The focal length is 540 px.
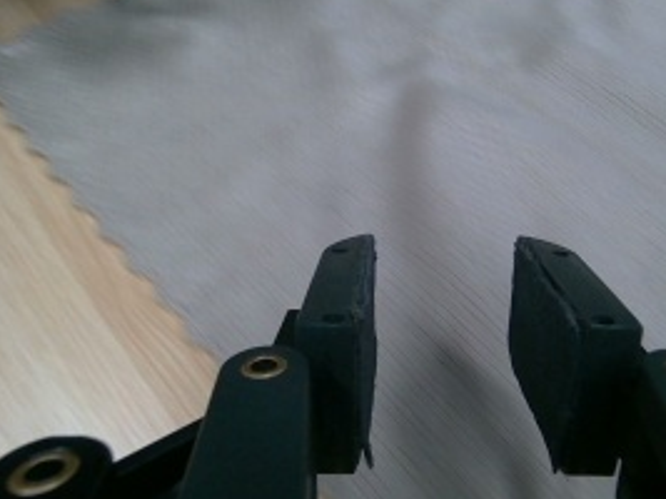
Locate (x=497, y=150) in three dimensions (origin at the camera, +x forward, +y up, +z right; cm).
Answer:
(15.6, 2.9, 4.9)

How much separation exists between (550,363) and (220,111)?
132 mm

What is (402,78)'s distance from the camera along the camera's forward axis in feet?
0.576

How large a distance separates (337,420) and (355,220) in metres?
0.080

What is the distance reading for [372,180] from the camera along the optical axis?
6.05 inches

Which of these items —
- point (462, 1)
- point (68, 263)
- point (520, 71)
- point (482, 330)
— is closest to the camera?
point (482, 330)

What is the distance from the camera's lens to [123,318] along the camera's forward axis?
0.450ft

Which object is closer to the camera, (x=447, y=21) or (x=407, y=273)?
(x=407, y=273)

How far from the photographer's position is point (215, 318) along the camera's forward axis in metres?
0.135

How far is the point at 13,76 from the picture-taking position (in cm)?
18.9

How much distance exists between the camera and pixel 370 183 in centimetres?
15.3

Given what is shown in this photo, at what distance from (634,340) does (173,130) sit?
144mm

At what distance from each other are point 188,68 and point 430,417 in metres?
0.136

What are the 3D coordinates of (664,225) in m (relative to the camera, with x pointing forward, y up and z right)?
(0.138, 0.007, 0.090)

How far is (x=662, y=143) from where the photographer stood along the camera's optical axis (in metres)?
0.153

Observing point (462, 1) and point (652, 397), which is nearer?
point (652, 397)

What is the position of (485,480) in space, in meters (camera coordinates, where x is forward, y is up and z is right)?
(0.108, -0.048, 0.032)

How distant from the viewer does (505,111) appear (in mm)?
165

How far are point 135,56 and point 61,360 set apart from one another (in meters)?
0.107

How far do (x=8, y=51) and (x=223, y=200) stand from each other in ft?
0.336

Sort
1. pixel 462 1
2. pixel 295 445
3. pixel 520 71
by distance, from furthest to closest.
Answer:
pixel 462 1 → pixel 520 71 → pixel 295 445

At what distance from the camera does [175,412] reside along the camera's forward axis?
0.404 feet

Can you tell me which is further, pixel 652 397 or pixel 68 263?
pixel 68 263
